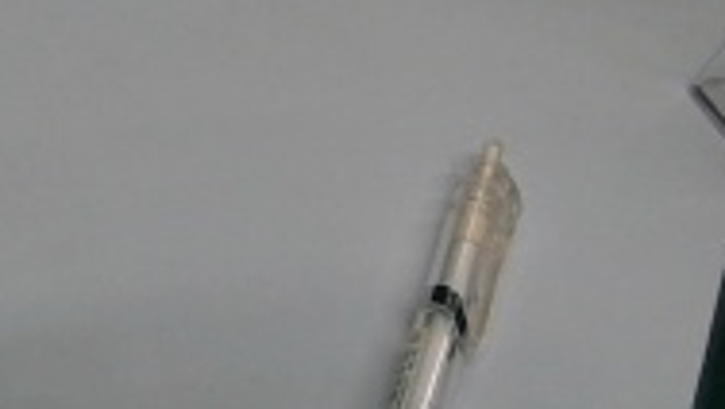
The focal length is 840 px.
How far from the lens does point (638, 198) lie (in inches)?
9.23

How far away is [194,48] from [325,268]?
74mm

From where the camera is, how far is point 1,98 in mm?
190

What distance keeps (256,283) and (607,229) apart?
95 millimetres

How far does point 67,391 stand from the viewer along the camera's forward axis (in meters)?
0.150

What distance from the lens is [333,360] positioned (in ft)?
0.569

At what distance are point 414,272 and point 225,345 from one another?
0.050 meters

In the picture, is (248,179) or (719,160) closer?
(248,179)

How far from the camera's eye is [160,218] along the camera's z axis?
7.20 inches

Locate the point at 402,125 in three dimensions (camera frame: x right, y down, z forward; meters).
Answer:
(0.010, -0.020, 0.226)

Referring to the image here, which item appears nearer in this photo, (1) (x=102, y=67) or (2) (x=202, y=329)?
(2) (x=202, y=329)

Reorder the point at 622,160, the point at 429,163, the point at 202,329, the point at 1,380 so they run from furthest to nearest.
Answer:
the point at 622,160 > the point at 429,163 > the point at 202,329 > the point at 1,380

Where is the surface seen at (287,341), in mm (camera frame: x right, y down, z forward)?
(-16, 29, 173)

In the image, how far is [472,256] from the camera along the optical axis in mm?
193

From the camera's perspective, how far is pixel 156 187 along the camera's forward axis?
18.8 centimetres

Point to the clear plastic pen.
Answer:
[422, 387]

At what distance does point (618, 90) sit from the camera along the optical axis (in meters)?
0.264

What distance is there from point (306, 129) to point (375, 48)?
0.136ft
